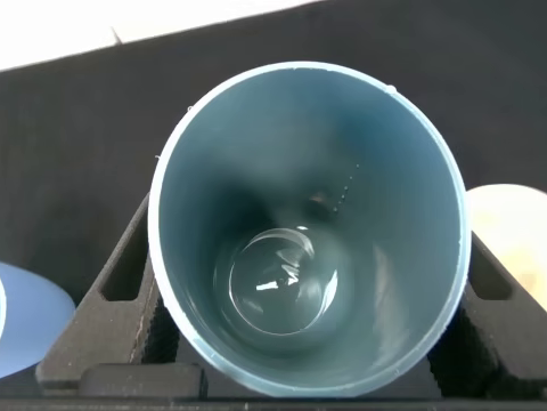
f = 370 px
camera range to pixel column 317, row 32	36.7 centimetres.
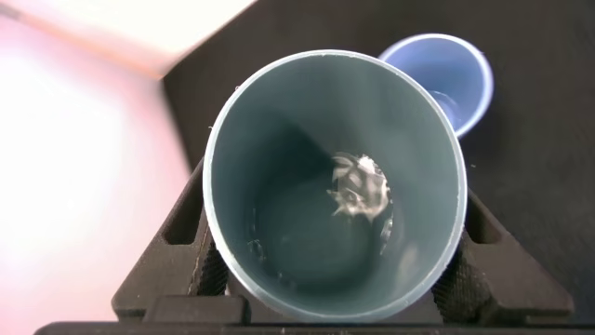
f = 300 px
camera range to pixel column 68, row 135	32.1 centimetres.
